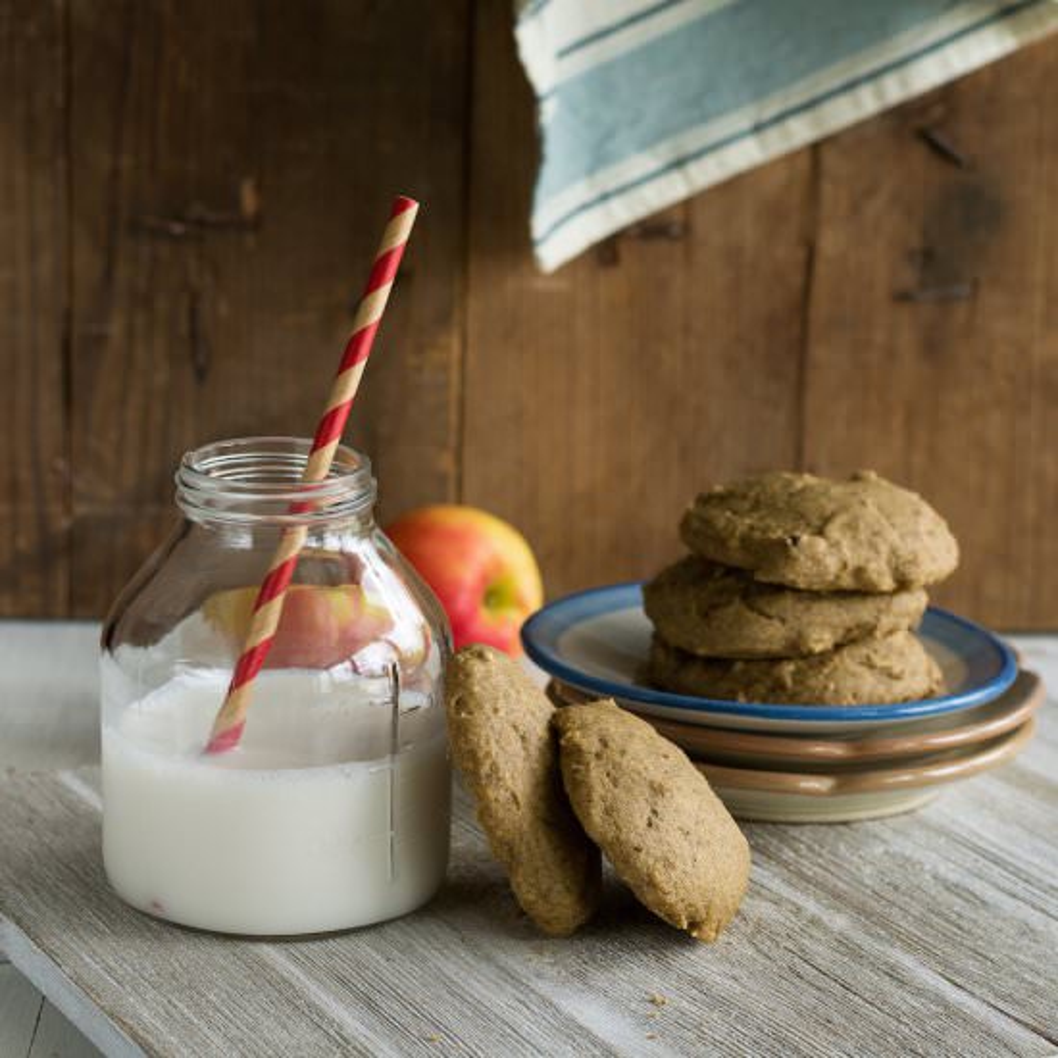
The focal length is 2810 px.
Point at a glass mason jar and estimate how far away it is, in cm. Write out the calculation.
Location: (308, 710)
Edges: (274, 437), (277, 933)
Size in pixels = sqrt((277 - 274)^2 + (933 - 437)^2) = 496 px
Real size: about 13.6 cm
Depth = focal length * real size / size in pixels = 2810 * 13.6 / 496 = 77.0 cm
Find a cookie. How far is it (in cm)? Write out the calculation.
Location: (805, 674)
Edges: (647, 678), (939, 674)
Size in pixels = sqrt((939 - 647)^2 + (678 - 674)^2) = 292 px
Real size: about 8.8 cm
Depth = focal length * real size / size in pixels = 2810 * 8.8 / 292 = 84.7 cm
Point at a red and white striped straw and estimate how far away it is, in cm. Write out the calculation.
Location: (314, 474)
Edges: (218, 751), (410, 201)
Size in pixels = sqrt((410 - 218)^2 + (751 - 201)^2) = 583 px
Real size: about 15.6 cm
Depth = focal length * real size / size in pixels = 2810 * 15.6 / 583 = 75.2 cm
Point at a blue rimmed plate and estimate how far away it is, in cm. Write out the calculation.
Location: (622, 649)
Edges: (526, 649), (1007, 687)
Size in pixels = sqrt((1007 - 526)^2 + (687 - 649)^2) = 482 px
Real size: about 15.5 cm
Depth = focal length * real size / size in pixels = 2810 * 15.5 / 482 = 90.4 cm
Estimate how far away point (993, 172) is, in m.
1.11
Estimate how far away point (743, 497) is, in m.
0.86
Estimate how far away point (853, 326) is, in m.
1.13
